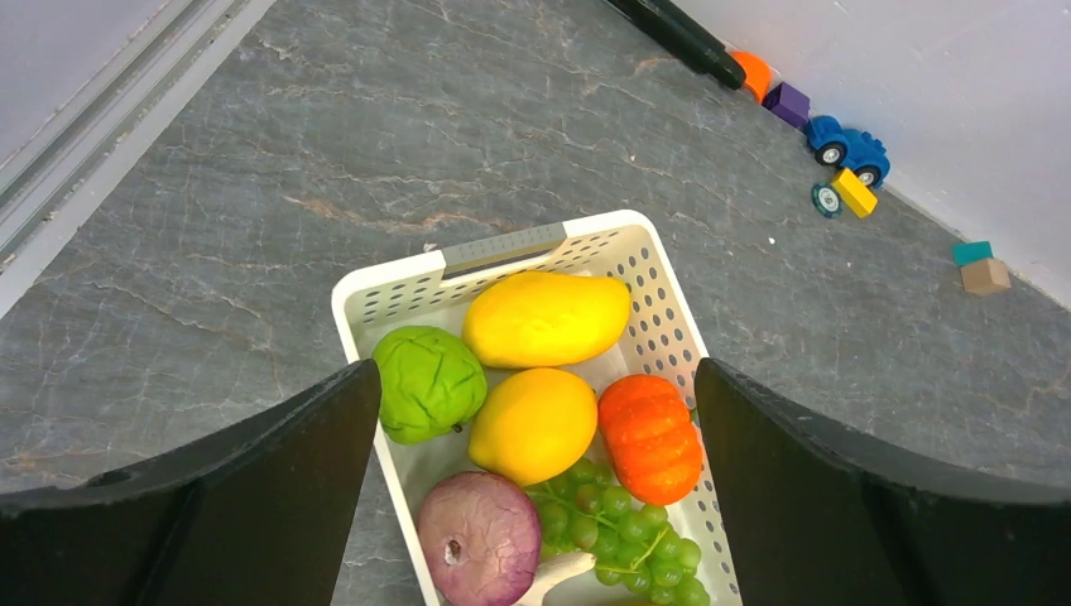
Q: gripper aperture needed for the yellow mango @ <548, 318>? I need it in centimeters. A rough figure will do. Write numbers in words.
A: Six centimetres
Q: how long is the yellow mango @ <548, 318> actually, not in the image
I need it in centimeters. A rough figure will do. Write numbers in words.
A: Eleven centimetres
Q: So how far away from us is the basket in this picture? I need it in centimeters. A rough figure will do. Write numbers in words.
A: Thirty-two centimetres
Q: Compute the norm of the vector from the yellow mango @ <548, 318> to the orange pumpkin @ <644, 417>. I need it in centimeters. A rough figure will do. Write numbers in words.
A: Eight centimetres
